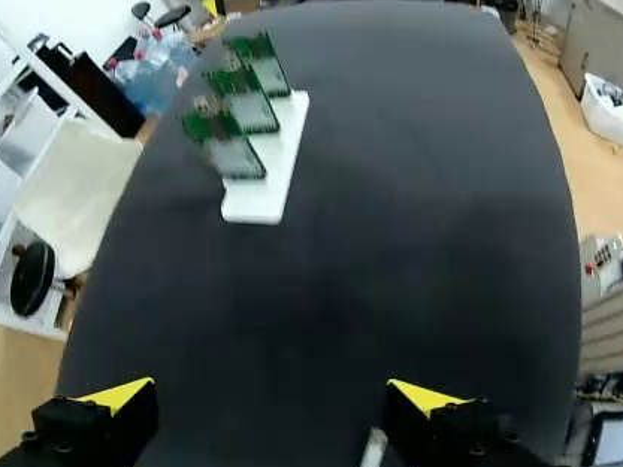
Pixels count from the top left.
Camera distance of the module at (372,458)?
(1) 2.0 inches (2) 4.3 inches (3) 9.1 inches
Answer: (3)
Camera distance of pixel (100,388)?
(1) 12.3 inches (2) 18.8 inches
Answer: (1)
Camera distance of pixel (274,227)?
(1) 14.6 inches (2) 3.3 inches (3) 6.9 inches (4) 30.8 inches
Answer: (1)
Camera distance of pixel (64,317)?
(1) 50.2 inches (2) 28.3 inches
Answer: (1)
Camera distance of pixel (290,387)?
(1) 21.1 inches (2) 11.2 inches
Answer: (2)
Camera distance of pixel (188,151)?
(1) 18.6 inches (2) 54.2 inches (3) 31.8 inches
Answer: (1)
